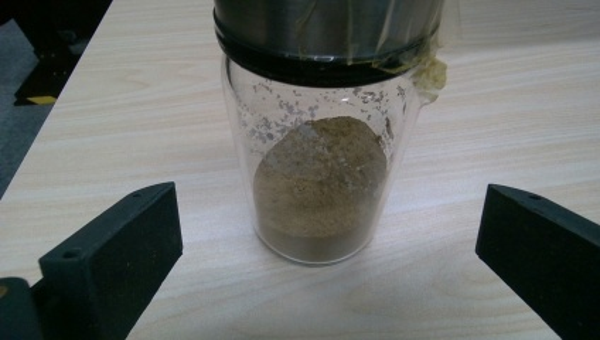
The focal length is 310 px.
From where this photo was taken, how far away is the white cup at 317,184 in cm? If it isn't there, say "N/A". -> N/A
Locate the metal-lidded jar and estimate the distance from the camera (cm). If it isn't there, say "N/A". -> 319,176, 10.8 centimetres
Quick one: depth of the point at 488,322 in cm? -> Approx. 13.6 centimetres.
